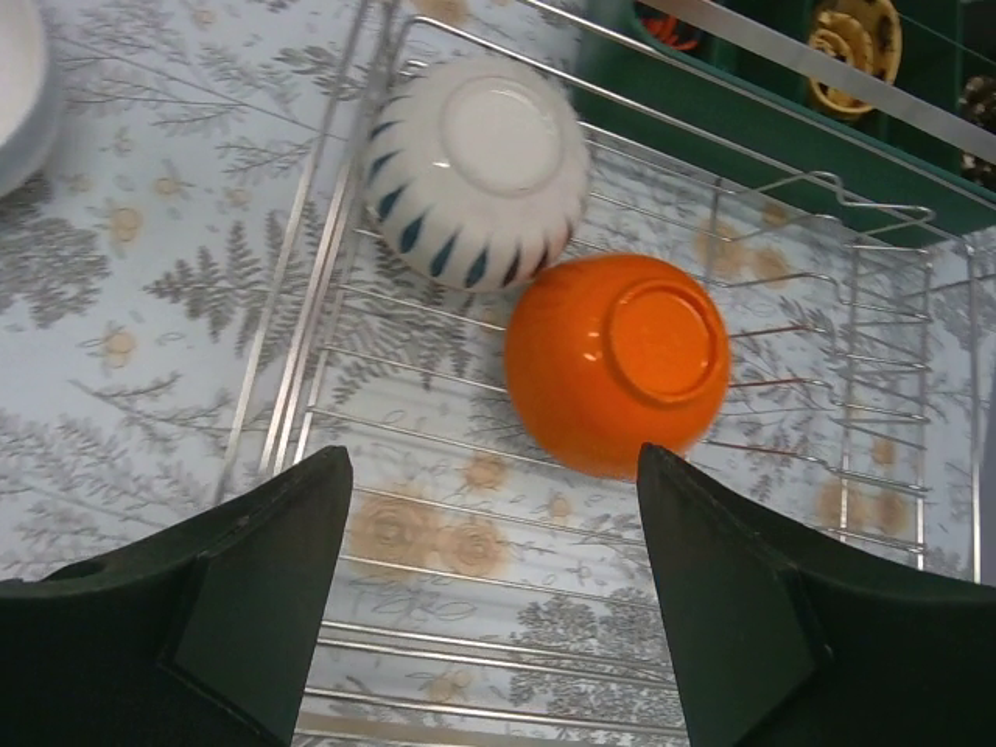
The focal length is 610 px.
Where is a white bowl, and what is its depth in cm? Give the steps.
Position in the image: (475, 178)
Opposite edges: (476, 58), (476, 290)
Apparent size = 290 - 58 = 232 px
Real size ≈ 10.1 cm
Distance from the camera = focal length · real size / apparent size = 610 · 10.1 / 232 = 26.6 cm
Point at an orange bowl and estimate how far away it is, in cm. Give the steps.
Position in the image: (617, 343)
Opposite edges: (519, 412), (715, 306)
Apparent size = √((715 - 519)² + (412 - 306)²) = 223 px
Real size ≈ 10.0 cm
Distance from the camera = focal length · real size / apparent size = 610 · 10.0 / 223 = 27.4 cm
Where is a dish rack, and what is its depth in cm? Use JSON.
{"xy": [492, 618], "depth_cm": 30.4}
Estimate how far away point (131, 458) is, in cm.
26.8
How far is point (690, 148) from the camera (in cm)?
35.2
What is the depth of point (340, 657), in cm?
28.1
